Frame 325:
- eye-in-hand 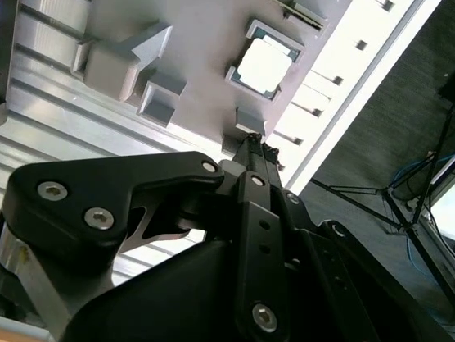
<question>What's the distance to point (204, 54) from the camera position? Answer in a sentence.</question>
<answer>Relative to the camera, point (204, 54) sits at a depth of 331 millimeters.</answer>
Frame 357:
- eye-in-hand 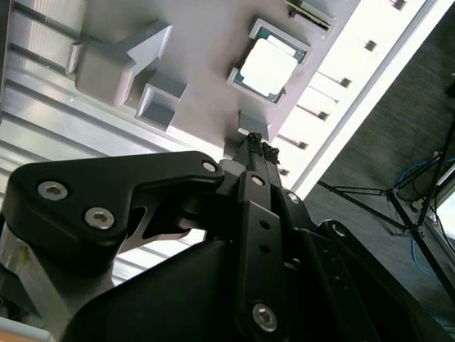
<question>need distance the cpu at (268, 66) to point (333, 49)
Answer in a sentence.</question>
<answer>In the real scene, the cpu at (268, 66) and point (333, 49) are separated by 67 millimeters, point to point.</answer>
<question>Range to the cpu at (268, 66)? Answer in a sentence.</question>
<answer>The picture puts the cpu at (268, 66) at a depth of 303 millimeters.</answer>
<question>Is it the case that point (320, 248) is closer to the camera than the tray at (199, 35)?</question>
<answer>Yes.</answer>
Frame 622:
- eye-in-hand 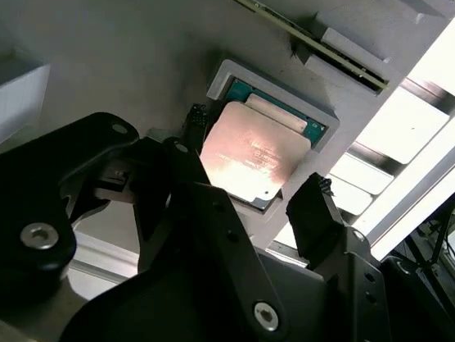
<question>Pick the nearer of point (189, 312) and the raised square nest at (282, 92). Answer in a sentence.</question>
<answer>Comparing point (189, 312) and the raised square nest at (282, 92), the smaller distance from the camera belongs to point (189, 312).</answer>
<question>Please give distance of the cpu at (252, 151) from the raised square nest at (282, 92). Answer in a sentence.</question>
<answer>Going straight from the cpu at (252, 151) to the raised square nest at (282, 92) covers 29 millimeters.</answer>
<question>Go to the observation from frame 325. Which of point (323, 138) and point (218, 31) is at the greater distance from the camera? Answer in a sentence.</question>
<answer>Ranking point (323, 138) and point (218, 31) by depth, the farther comes out as point (323, 138).</answer>
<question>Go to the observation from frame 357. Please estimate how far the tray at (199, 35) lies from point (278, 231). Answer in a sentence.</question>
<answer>The segment joining the tray at (199, 35) and point (278, 231) has a length of 261 millimeters.</answer>
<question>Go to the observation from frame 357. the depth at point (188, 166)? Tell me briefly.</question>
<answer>The z-distance from the camera to point (188, 166) is 108 millimeters.</answer>
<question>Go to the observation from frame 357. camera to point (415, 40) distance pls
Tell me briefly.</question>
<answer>Point (415, 40) appears at a camera distance of 305 millimeters.</answer>
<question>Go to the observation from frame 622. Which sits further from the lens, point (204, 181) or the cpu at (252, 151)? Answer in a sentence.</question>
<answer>For the cpu at (252, 151) versus point (204, 181), the deeper object is the cpu at (252, 151).</answer>
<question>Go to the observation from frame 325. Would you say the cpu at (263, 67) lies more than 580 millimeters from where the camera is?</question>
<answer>No.</answer>
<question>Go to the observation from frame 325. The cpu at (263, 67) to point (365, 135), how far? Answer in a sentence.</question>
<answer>The segment joining the cpu at (263, 67) and point (365, 135) has a length of 1094 millimeters.</answer>
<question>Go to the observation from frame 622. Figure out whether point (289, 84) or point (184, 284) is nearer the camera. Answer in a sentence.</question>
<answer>Checking point (184, 284) against point (289, 84), the one with less depth is point (184, 284).</answer>
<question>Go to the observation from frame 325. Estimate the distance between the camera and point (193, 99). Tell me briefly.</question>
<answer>Measured from the camera, point (193, 99) is 355 millimeters away.</answer>
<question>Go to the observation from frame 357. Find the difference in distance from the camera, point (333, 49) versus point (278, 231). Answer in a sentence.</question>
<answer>Compared with point (278, 231), point (333, 49) is farther from the lens by 218 millimeters.</answer>
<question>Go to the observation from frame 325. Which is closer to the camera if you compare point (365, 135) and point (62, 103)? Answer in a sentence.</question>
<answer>Between point (62, 103) and point (365, 135), the nearer to the camera turns out to be point (62, 103).</answer>
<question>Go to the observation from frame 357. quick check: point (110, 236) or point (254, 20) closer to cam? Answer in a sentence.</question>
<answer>Of point (110, 236) and point (254, 20), the lower depth value goes to point (110, 236).</answer>
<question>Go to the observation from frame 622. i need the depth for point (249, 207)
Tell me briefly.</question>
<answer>Measured from the camera, point (249, 207) is 167 millimeters away.</answer>
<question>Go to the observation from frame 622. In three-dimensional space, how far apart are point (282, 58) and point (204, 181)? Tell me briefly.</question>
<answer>The distance separating point (282, 58) and point (204, 181) is roughly 72 millimeters.</answer>
